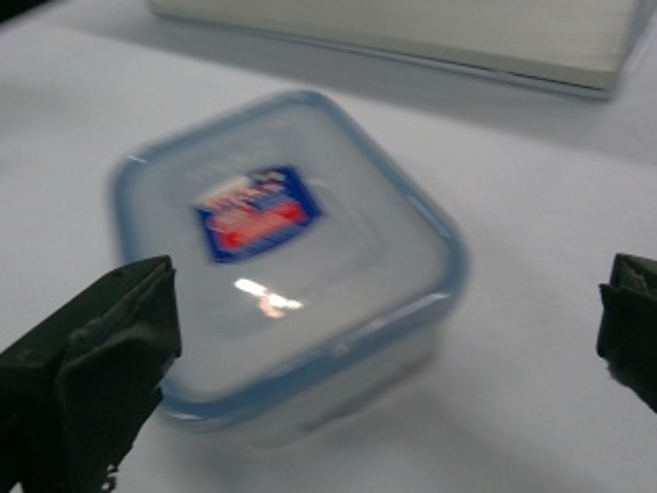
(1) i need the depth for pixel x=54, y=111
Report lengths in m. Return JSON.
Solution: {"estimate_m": 0.33}
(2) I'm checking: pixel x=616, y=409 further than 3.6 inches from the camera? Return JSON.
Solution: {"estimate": true}
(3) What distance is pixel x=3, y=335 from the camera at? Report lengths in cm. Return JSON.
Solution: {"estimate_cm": 20}
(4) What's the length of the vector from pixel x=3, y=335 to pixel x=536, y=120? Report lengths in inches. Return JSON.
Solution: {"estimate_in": 11}
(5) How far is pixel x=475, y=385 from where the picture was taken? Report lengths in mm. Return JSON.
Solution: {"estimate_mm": 145}
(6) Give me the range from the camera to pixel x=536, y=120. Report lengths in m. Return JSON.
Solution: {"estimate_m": 0.22}
